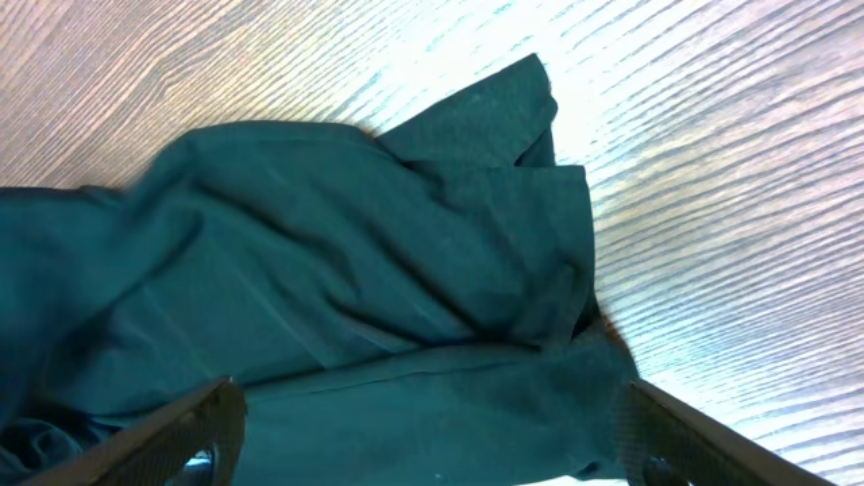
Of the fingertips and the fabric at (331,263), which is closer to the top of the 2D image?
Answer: The fabric at (331,263) is nearer the top of the 2D image than the fingertips.
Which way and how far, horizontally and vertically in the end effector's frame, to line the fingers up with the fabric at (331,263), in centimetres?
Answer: It's 6.9 centimetres left and 7.1 centimetres down in the gripper's frame.
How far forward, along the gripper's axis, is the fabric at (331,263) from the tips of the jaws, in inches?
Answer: Close to 7.9 inches.
